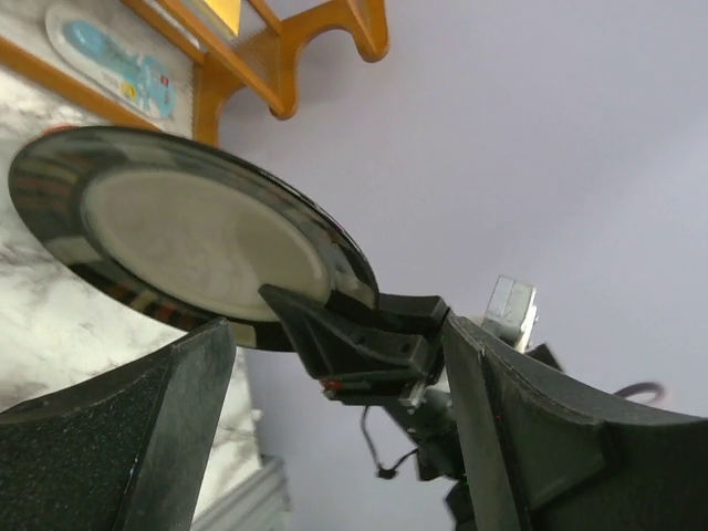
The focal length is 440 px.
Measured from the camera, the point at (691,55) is 491 millimeters away.
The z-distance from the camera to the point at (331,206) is 662 millimeters.
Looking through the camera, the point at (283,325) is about 314 millimeters away.
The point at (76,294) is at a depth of 437 millimeters.
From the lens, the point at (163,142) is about 184 millimeters away.
